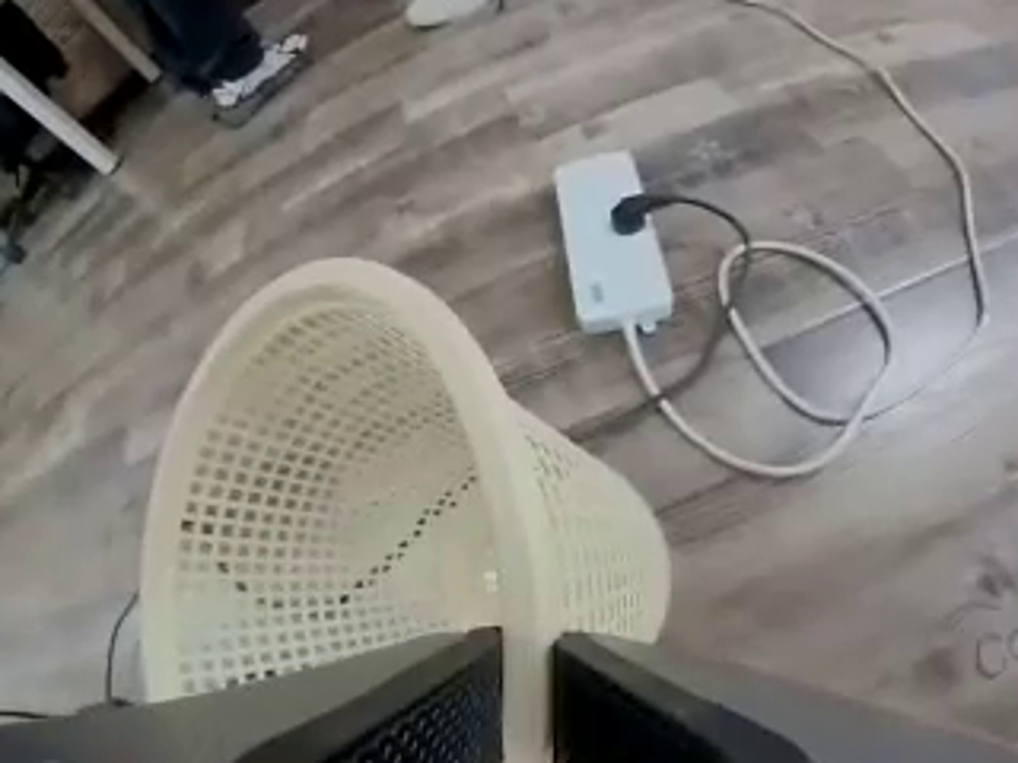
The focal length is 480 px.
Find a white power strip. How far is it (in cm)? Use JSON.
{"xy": [621, 281], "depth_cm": 44.1}
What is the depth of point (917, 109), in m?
0.448
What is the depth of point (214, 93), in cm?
87.8
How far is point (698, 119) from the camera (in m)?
0.534
